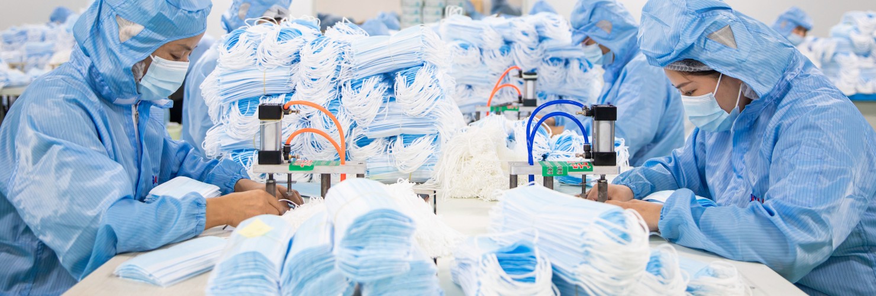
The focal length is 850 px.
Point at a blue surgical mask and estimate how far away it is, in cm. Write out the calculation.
Position in the image: (709, 111)
Endpoints: (682, 102), (737, 116)
Apparent span = √((737 - 682)² + (116 - 102)²) = 57 px
Physical span ≈ 11.9 cm
Distance from the camera = focal length × physical span / apparent span = 850 × 11.9 / 57 = 177.5 cm
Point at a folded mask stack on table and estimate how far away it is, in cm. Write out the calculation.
Position in the image: (173, 262)
Endpoints: (116, 275), (224, 248)
Apparent span = √((224 - 116)² + (275 - 248)²) = 111 px
Physical span ≈ 18.7 cm
Distance from the camera = focal length × physical span / apparent span = 850 × 18.7 / 111 = 143.2 cm
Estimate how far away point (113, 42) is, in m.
1.635
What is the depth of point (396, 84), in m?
2.092
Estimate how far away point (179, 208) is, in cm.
156.9
